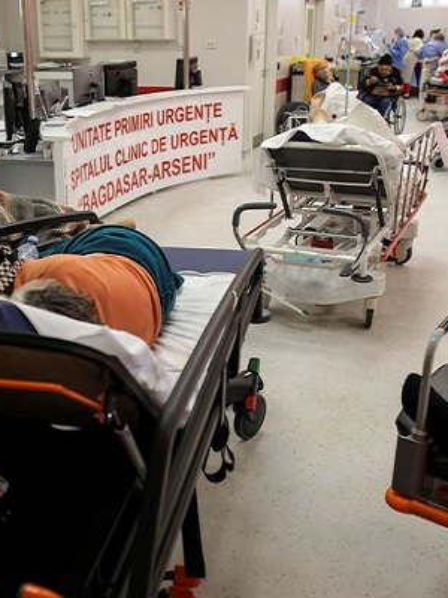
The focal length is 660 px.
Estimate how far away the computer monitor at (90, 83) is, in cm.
548.6
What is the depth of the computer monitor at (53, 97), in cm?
535.2
